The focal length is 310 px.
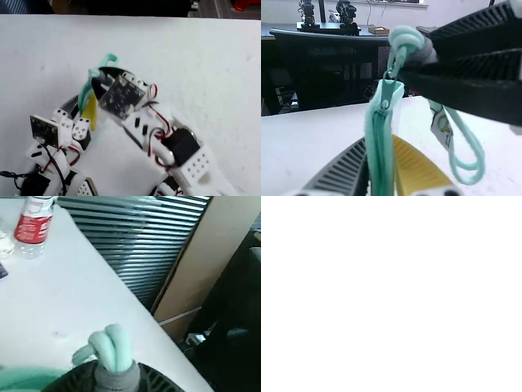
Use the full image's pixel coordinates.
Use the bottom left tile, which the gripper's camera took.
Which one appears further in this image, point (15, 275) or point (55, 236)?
point (55, 236)

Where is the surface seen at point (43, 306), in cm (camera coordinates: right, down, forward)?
(-13.8, 1.9, 49.3)

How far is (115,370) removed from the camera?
0.111 meters

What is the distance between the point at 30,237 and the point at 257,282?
0.394 m

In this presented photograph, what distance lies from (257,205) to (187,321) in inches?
23.65

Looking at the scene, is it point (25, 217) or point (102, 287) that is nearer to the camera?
point (25, 217)

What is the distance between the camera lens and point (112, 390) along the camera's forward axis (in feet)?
0.361

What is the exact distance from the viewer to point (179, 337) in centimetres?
162.8

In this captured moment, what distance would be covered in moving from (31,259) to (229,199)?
2.525 feet

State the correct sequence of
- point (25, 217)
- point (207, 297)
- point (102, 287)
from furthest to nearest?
point (207, 297) > point (102, 287) > point (25, 217)

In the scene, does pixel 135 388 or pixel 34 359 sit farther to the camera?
pixel 34 359

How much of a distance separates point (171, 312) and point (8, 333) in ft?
3.267

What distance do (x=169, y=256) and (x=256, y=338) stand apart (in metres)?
0.752

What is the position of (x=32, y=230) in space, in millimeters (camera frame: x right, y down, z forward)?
(-161, -104, 522)

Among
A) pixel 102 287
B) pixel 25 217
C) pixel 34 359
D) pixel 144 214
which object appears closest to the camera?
pixel 34 359

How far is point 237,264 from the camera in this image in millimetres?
1443

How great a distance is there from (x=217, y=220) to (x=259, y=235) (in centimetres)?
42.0

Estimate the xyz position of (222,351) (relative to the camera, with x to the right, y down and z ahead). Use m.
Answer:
(0.206, 0.128, 0.686)

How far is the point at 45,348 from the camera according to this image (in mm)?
434

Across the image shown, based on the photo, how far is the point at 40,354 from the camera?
1.386 feet

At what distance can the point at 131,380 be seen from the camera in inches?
4.37

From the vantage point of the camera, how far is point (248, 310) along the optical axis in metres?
0.586

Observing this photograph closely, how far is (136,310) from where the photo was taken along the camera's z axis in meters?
0.591
